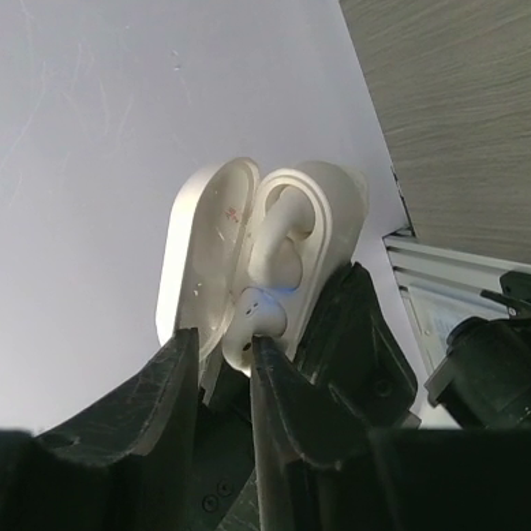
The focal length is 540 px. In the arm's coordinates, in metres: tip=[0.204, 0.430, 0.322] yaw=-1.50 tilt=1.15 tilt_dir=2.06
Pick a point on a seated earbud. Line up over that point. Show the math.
Seated earbud: pixel (260, 316)
Spot straight below the gripper: (240, 343)
Gap right in the image ≈ -0.004 m
Gap up in the image ≈ 0.006 m
Image right, in the arm's axes = (cos(yaw), sin(yaw)) = (cos(-1.50), sin(-1.50)) = (0.071, -0.997)
Image up, in the arm's axes = (-sin(yaw), cos(yaw)) = (0.997, 0.071)
Move = gap right * image right + gap up * image up = -0.004 * (0.071, -0.997) + 0.006 * (0.997, 0.071) = (0.006, 0.004) m
New position = tip + move = (0.204, 0.430) + (0.006, 0.004) = (0.210, 0.434) m
Distance to move = sqrt(0.006^2 + 0.004^2) = 0.007 m
Lined up before the move (within 0.02 m)? 0.007 < 0.02, so yes
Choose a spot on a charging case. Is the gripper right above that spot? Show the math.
Charging case: pixel (223, 205)
Spot straight below the gripper: (240, 343)
Gap right in the image ≈ -0.033 m
Gap up in the image ≈ 0.018 m
Image right, in the arm's axes = (cos(yaw), sin(yaw)) = (cos(-1.50), sin(-1.50)) = (0.071, -0.997)
Image up, in the arm's axes = (-sin(yaw), cos(yaw)) = (0.997, 0.071)
Move = gap right * image right + gap up * image up = -0.033 * (0.071, -0.997) + 0.018 * (0.997, 0.071) = (0.016, 0.034) m
New position = tip + move = (0.204, 0.430) + (0.016, 0.034) = (0.220, 0.464) m
Distance to move = sqrt(0.016^2 + 0.034^2) = 0.038 m
Lined up (within 0.02 m)? 0.038 >= 0.02, so no
